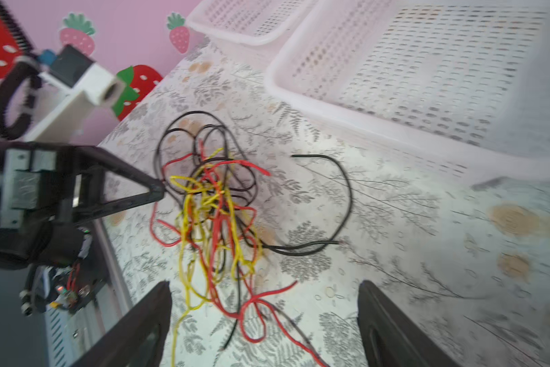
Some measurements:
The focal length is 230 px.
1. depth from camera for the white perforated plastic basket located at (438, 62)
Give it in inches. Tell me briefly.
That's 11.9 inches.
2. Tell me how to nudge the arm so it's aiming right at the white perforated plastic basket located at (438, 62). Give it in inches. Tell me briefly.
Jog 9.3 inches to the right and 2.6 inches up.
